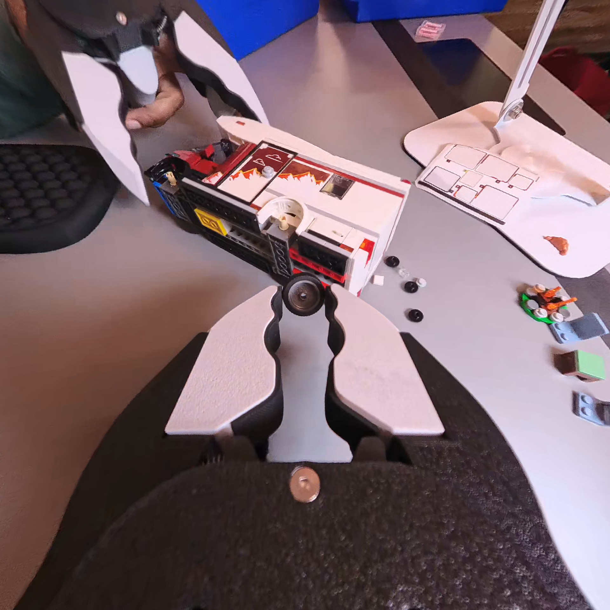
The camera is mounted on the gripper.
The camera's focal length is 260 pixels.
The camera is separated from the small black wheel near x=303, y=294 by 141 millimeters.
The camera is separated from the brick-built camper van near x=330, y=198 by 159 millimeters.
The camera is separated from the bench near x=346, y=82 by 351 millimeters.
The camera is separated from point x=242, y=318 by 102 millimeters.
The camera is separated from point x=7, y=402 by 173 millimeters.
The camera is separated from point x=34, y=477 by 155 millimeters.
